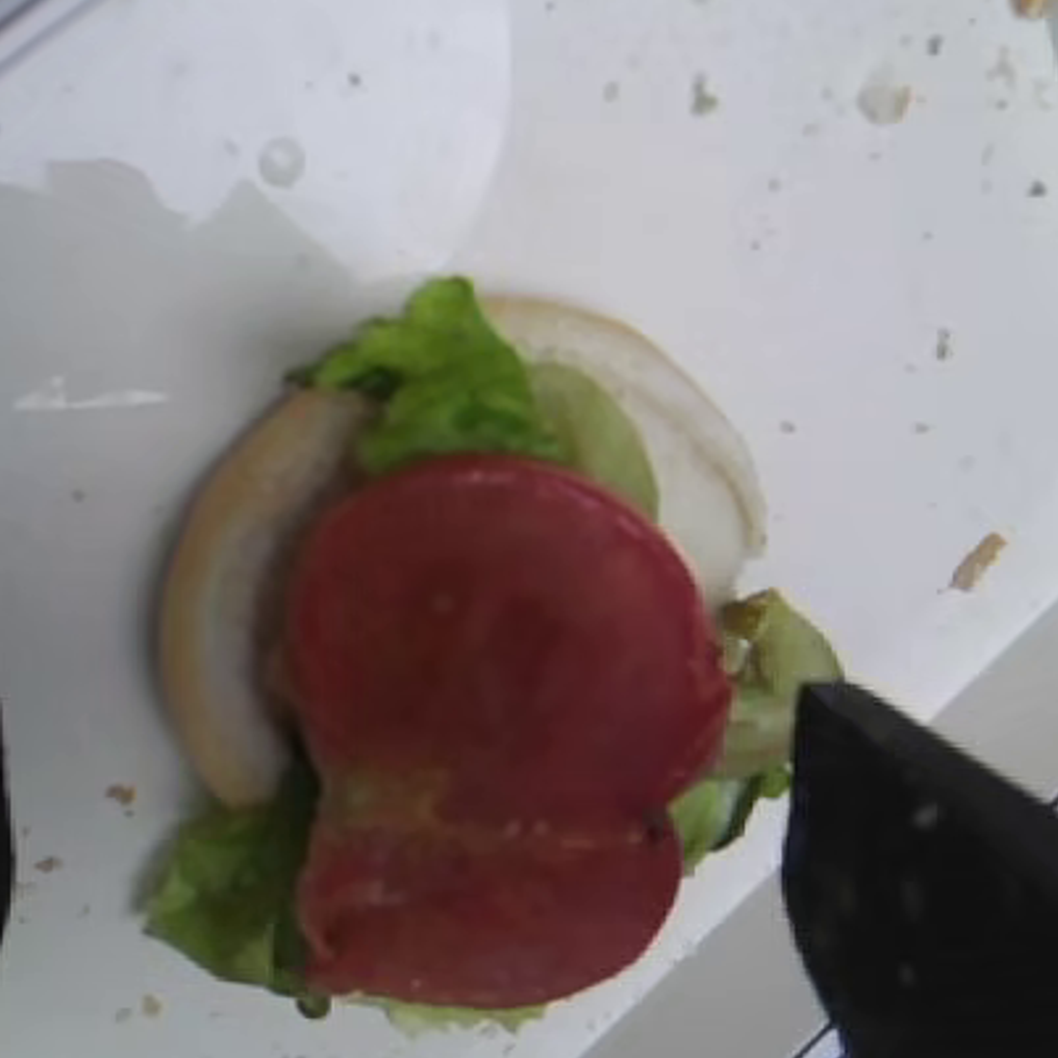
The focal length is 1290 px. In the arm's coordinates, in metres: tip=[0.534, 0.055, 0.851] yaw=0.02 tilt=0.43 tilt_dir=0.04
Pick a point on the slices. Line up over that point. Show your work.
Slices: at (496, 756)
Where the gripper would land: (268, 618)
Gap right in the image ≈ 0.021 m
Gap up in the image ≈ -0.014 m
Image right, in the arm's axes = (cos(yaw), sin(yaw)) = (cos(0.02), sin(0.02)) = (1.000, 0.020)
Image up, in the arm's axes = (-sin(yaw), cos(yaw)) = (-0.020, 1.000)
Move = gap right × image right + gap up × image up = 0.021 × (1.000, 0.020) + (-0.014) × (-0.020, 1.000) = (0.021, -0.014) m
New position = tip + move = (0.534, 0.055) + (0.021, -0.014) = (0.555, 0.041) m
Length of the move = √(0.021² + (-0.014)²) = 0.025 m
Lined up to begin with (within 0.02 m)? 0.025 ≥ 0.02, so no
